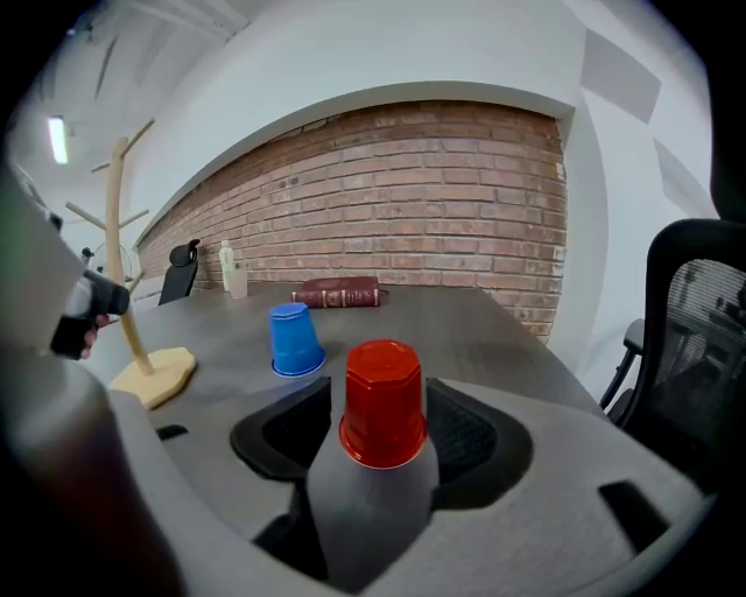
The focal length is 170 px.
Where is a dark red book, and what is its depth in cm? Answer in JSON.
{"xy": [322, 293], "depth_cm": 41.7}
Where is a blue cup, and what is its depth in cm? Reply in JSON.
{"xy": [296, 351], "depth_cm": 19.5}
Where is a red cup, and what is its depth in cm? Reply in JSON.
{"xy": [381, 428], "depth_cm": 9.4}
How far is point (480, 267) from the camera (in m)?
0.547
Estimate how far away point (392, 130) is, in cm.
49.8
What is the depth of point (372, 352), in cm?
11.1
